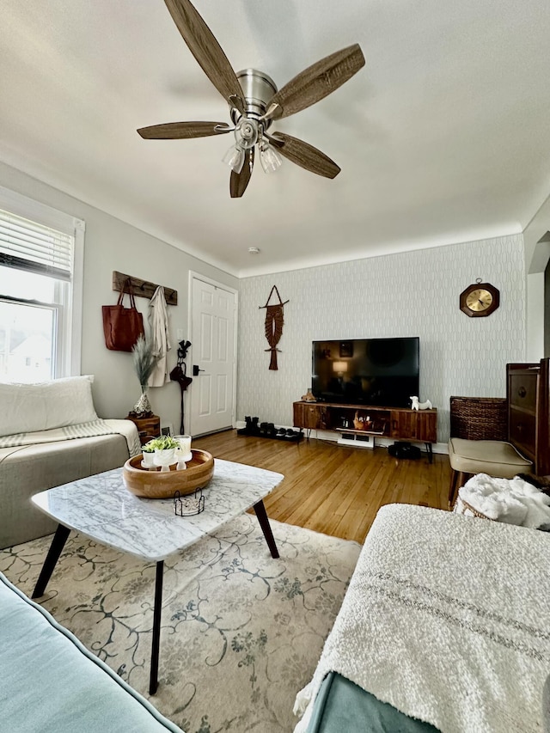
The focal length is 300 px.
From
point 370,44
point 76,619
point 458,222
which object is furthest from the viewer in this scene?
point 458,222

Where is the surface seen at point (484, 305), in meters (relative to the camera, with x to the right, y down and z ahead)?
(2.37, -0.69, 3.36)

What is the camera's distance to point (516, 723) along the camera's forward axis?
404 millimetres

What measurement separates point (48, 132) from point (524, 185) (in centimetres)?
368

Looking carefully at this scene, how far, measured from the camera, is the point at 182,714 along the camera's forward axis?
33.9 inches

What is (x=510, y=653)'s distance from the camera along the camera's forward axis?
19.9 inches

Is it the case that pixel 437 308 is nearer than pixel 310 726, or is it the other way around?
pixel 310 726

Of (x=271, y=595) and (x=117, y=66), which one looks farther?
(x=117, y=66)

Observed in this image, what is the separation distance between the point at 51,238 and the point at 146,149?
119 cm

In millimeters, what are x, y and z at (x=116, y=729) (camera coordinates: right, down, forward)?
(-208, 477, 389)

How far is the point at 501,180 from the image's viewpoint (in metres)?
2.45

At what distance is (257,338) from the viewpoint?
4770mm

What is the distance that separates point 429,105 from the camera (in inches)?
69.2

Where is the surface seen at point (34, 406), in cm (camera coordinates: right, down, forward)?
(-177, 29, 219)

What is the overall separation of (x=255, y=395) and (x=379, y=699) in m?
4.36

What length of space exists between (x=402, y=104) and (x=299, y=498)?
2683mm

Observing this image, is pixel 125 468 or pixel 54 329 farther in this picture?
pixel 54 329

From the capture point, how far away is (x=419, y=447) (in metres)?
3.62

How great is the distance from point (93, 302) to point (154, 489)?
2.31m

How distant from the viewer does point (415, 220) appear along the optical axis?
317 centimetres

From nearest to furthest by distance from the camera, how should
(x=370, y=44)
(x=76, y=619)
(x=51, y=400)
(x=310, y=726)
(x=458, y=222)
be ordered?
1. (x=310, y=726)
2. (x=76, y=619)
3. (x=370, y=44)
4. (x=51, y=400)
5. (x=458, y=222)

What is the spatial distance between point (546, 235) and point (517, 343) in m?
1.15

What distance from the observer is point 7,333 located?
7.76ft
